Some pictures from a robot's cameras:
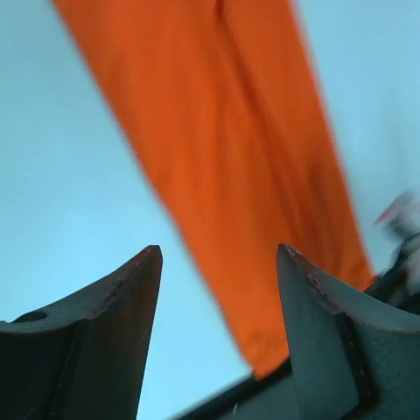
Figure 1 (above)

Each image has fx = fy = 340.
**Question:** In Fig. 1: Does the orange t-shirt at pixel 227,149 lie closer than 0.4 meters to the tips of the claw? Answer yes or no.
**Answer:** Yes.

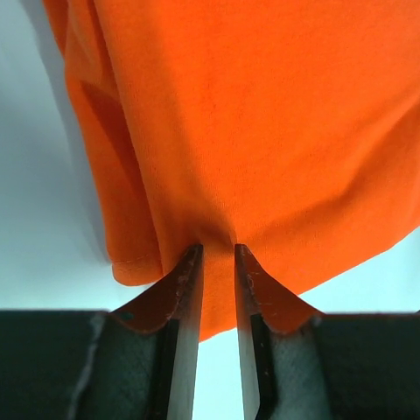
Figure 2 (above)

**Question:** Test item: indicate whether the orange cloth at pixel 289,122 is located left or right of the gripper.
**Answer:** Right.

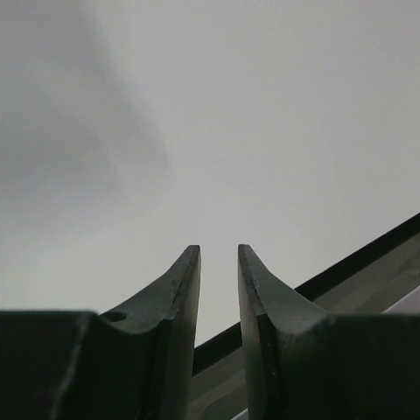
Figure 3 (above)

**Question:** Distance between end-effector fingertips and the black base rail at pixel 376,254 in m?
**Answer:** 0.301 meters.

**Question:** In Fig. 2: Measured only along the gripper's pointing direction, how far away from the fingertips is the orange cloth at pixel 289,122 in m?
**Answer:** 0.047 meters.

